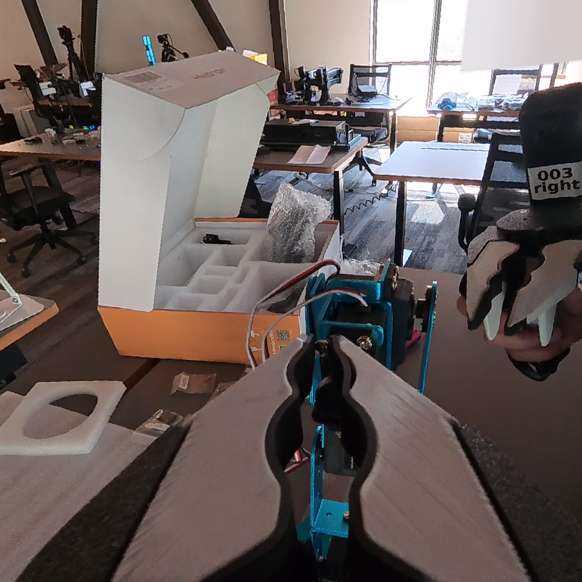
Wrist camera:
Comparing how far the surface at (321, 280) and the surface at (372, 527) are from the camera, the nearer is the surface at (372, 527).
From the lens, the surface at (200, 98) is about 52 cm away.
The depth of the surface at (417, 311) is 20 cm.
